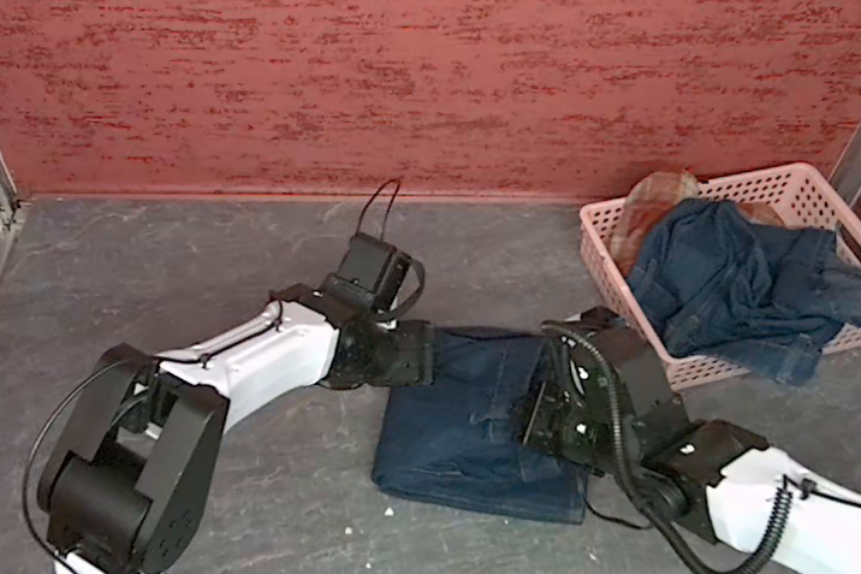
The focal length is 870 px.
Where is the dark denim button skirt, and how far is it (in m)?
(451, 435), 0.909 m
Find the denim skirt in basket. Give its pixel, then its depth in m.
(716, 279), 1.040 m
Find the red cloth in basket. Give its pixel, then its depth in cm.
(658, 189), 111.0 cm
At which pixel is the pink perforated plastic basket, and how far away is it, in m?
(793, 196), 1.211 m
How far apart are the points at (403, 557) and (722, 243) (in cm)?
53.1
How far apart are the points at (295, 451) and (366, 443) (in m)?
0.08
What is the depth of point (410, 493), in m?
0.94
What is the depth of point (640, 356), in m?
0.67
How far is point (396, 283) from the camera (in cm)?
83.9
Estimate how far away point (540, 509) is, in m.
0.93
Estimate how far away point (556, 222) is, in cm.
122.9
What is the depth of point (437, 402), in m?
0.92
